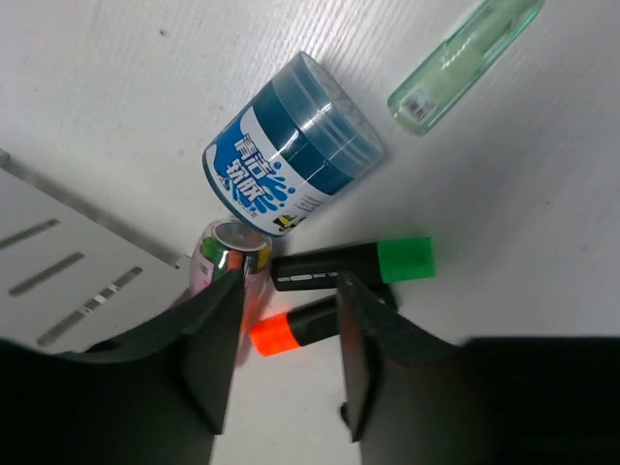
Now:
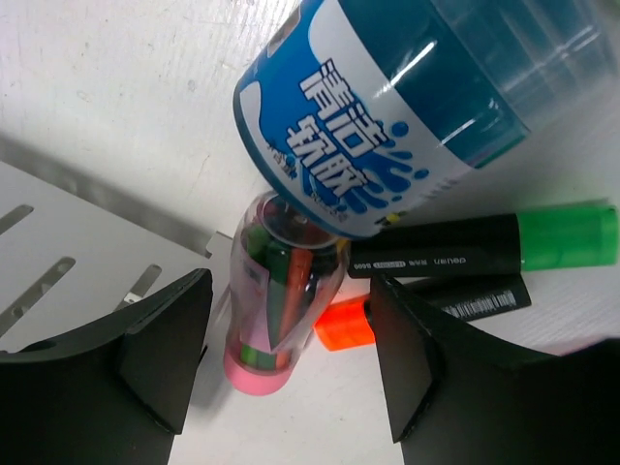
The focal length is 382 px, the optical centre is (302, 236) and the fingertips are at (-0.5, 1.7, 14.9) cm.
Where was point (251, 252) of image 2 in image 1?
[204, 253]
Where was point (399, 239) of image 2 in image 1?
[307, 259]
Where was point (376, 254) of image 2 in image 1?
[291, 268]
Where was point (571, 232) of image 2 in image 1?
[406, 252]
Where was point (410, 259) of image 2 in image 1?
[314, 272]
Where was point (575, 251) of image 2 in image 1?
[412, 267]
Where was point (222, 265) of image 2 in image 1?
[184, 275]
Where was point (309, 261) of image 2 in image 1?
[241, 257]
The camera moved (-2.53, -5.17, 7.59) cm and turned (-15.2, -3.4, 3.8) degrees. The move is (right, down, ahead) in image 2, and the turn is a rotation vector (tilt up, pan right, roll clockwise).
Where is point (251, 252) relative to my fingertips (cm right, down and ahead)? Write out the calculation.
Match in image 1: (204, 253)
Lens distortion: small
Without the rotation = (204, 253) rotated by (15.2, 3.4, -3.8) degrees = (224, 157)
Shift in y = 157 - 252 = -95 px
Pixels from centre = 157 - 236 = -79 px
Depth = (focal length * move down - pixels from centre * move ahead) / shift = (382 * (-5.17) - (-79) * 7.59) / (-95) = (-1974.94 - (-599.61)) / (-95) = -1375.33 / (-95) = 14.5 cm
Right of the camera = (x - centre x) * depth / focal length = (251 - 302) * 14.5 / 382 = -1.9 cm
Down from the camera = (y - centre y) * depth / focal length = (252 - 236) * 14.5 / 382 = 0.6 cm
Offset = (right, down, depth) - fingertips = (-1.9, 0.6, 14.5) - (-0.5, 1.7, 14.9) = (-1.4, -1.1, -0.4) cm
Would the fingertips close on that exact spot? maybe
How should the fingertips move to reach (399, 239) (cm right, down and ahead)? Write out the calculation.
Match in image 1: (307, 259)
Lens distortion: small
Without the rotation = (307, 259) rotated by (15.2, 3.4, -3.8) degrees = (328, 155)
Shift in y = 155 - 239 = -84 px
Pixels from centre = 155 - 236 = -81 px
Depth = (focal length * move down - pixels from centre * move ahead) / shift = (382 * (-5.17) - (-81) * 7.59) / (-84) = (-1974.94 - (-614.79)) / (-84) = -1360.15 / (-84) = 16.2 cm
Right of the camera = (x - centre x) * depth / focal length = (399 - 302) * 16.2 / 382 = 4.1 cm
Down from the camera = (y - centre y) * depth / focal length = (239 - 236) * 16.2 / 382 = 0.1 cm
Offset = (right, down, depth) - fingertips = (4.1, 0.1, 16.2) - (-0.5, 1.7, 14.9) = (4.6, -1.6, 1.3) cm
Would the fingertips close on that exact spot? no
